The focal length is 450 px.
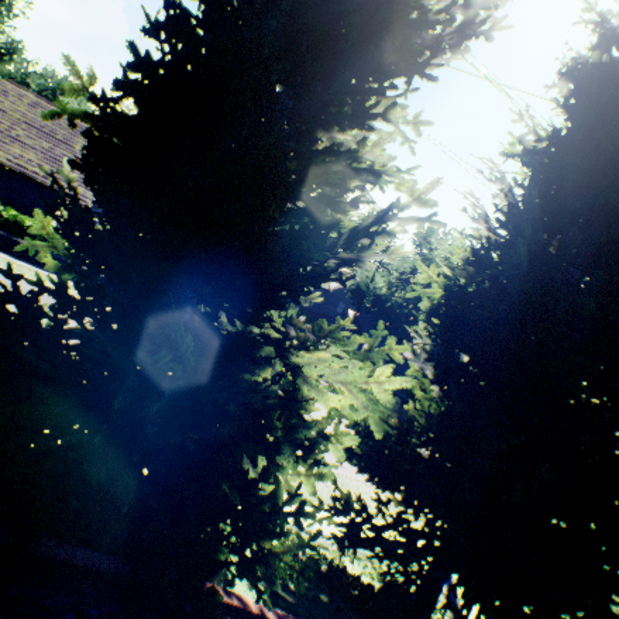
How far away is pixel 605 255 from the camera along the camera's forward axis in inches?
270

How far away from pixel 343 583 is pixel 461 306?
4471 mm

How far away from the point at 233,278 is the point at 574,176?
18.5ft

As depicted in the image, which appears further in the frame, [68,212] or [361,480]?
[361,480]

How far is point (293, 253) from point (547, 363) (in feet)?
14.8

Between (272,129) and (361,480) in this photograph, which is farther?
(361,480)

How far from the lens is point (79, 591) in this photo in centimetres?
362

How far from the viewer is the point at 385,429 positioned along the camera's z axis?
7033 mm

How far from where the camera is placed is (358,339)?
536 centimetres

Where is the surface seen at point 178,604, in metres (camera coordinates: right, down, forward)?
(-0.99, 2.15, 3.51)

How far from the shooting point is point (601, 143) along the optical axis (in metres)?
6.46

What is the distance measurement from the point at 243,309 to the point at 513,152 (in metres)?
5.40

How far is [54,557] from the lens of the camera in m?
3.61

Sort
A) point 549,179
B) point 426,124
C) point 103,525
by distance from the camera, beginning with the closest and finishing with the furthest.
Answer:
point 103,525 < point 426,124 < point 549,179

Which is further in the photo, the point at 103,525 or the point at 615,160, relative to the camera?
the point at 615,160

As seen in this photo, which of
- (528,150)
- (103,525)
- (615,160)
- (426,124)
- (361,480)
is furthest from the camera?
(361,480)

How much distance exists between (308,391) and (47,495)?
2612 millimetres

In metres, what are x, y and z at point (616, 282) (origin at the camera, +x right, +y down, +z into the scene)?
(3.77, -0.38, 6.00)

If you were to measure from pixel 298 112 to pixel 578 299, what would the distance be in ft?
14.6

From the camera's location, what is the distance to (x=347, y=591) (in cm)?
717

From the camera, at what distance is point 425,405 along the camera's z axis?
31.1ft

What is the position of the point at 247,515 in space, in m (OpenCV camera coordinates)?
(-0.60, 1.87, 4.36)

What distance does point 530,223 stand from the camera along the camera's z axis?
286 inches
